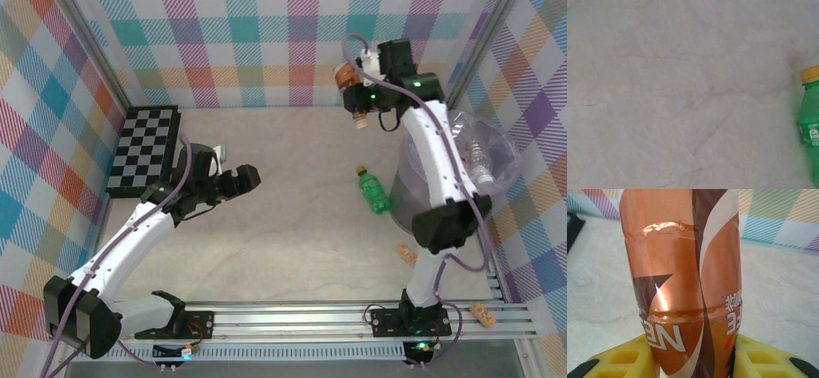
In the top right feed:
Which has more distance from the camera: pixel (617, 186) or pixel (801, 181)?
pixel (801, 181)
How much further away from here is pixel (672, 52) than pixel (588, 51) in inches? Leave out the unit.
2.2
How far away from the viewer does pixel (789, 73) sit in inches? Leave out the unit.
18.9
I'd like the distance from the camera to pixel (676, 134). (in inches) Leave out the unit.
13.6
